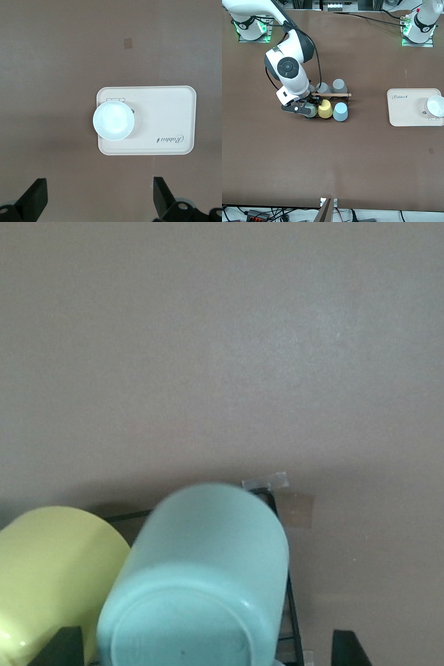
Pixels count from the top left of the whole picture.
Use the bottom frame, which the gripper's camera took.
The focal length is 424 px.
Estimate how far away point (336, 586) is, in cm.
29.5
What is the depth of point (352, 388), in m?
0.27
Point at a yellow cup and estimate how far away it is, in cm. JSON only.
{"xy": [9, 599], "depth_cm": 14.5}
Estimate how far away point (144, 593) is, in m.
0.14
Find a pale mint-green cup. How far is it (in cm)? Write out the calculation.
Pixel: (199, 594)
Opposite edges: (123, 568), (277, 643)
Apparent size = √((277 - 123)² + (643 - 568)²) = 171 px
Actual size ≈ 6.1 cm
Depth = focal length · actual size / apparent size = 424 · 6.1 / 171 = 15.1 cm
